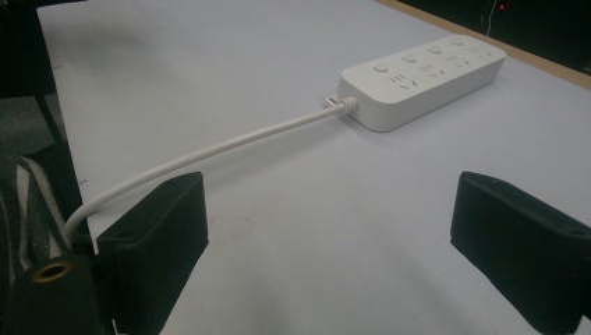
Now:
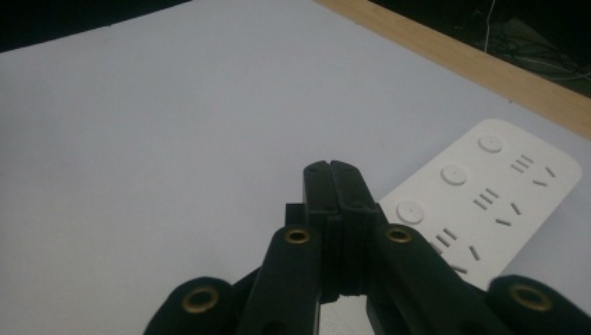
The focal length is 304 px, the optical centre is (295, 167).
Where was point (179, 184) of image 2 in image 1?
[267, 57]
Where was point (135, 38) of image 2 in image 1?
out of view
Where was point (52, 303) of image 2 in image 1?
[205, 90]
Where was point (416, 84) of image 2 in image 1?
[415, 31]
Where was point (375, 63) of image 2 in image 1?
[388, 20]
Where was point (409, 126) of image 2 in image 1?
[409, 47]
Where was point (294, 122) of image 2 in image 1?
[336, 40]
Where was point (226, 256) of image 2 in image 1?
[301, 83]
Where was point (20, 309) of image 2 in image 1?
[188, 90]
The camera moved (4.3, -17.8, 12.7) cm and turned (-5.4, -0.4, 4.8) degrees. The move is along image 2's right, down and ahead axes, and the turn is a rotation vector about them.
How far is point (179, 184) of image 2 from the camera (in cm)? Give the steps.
Same point in image 1: (267, 57)
Lens distortion: small
Without the rotation = (267, 57) rotated by (5.4, 0.4, -4.8) degrees = (257, 26)
Shift in y = 26 - 184 = -158 px
Pixels from centre = 26 - 167 = -141 px
Depth = (focal length * move down - pixels from centre * move ahead) / shift = (304 * (-17.8) - (-141) * 12.7) / (-158) = (-5411.2 - (-1790.7)) / (-158) = -3620.5 / (-158) = 22.9 cm
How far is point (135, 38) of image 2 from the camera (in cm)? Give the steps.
Same point in image 1: out of view, so can't triangulate
Depth ≈ 37.2 cm
